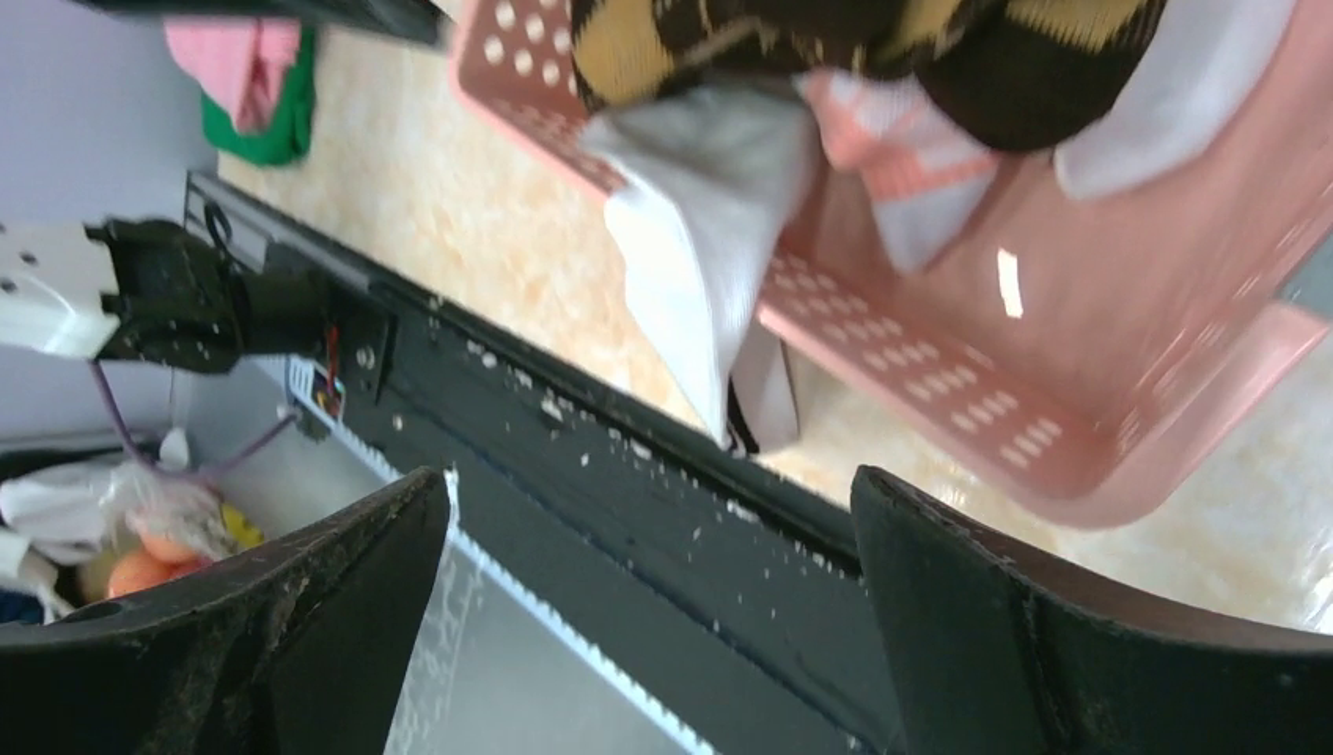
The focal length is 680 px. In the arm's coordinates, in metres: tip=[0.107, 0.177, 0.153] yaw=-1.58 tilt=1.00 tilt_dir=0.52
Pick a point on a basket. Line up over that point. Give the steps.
Basket: at (1080, 394)
Going straight down, the gripper lands at: (887, 419)
Offset right in the picture ≈ 0.066 m
Offset up in the picture ≈ 0.014 m
Picture right, in the arm's axes = (cos(yaw), sin(yaw)) = (cos(-1.58), sin(-1.58)) = (-0.009, -1.000)
Picture up, in the arm's axes = (-sin(yaw), cos(yaw)) = (1.000, -0.009)
Move = offset right × picture right + offset up × picture up = 0.066 × (-0.009, -1.000) + 0.014 × (1.000, -0.009) = (0.013, -0.066) m
Goal = tip + move = (0.107, 0.177) + (0.013, -0.066) = (0.120, 0.111) m
Distance to move = √(0.013² + (-0.066)²) = 0.067 m
Lined up already (within 0.02 m)? 0.067 ≥ 0.02, so no
